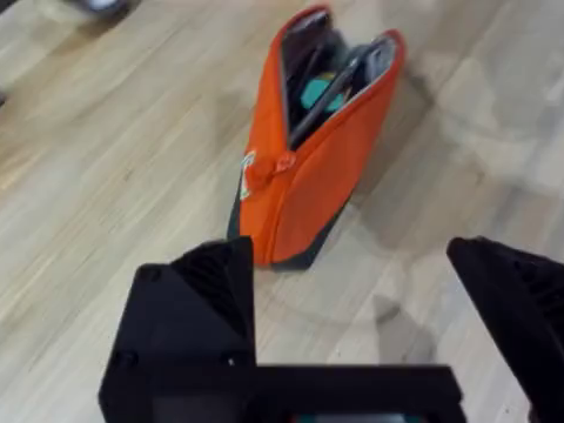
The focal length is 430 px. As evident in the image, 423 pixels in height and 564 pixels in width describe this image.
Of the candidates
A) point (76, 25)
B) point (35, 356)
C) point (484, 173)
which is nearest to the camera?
point (35, 356)

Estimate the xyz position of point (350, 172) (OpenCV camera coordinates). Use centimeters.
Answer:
(5.4, -3.1, 34.4)

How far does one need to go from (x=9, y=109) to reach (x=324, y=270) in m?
0.35

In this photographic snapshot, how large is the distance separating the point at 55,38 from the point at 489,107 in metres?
0.46

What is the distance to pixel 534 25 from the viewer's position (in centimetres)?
48.7

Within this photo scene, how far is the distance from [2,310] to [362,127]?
322mm

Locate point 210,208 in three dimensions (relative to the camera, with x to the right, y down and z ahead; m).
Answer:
(-0.064, -0.003, 0.380)

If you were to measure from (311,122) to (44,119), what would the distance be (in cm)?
26.6

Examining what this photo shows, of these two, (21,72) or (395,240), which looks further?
(21,72)

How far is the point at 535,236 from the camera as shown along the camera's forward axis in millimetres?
385

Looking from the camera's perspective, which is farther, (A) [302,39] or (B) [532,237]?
(B) [532,237]

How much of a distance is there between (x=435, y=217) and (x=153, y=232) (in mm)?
249

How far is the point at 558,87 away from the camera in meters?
0.45

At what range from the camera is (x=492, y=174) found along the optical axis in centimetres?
40.9

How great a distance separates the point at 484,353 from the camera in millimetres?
341

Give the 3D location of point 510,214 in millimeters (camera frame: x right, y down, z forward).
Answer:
(202, 3, 392)

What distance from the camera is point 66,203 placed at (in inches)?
14.77

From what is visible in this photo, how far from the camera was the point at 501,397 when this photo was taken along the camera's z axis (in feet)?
1.07

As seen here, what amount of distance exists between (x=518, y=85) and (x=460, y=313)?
0.25 m

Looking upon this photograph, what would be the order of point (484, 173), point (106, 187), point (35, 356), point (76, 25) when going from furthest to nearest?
point (76, 25) → point (484, 173) → point (106, 187) → point (35, 356)

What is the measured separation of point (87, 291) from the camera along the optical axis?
343 millimetres

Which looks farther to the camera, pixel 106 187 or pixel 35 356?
pixel 106 187

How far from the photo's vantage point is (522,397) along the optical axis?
32.9cm
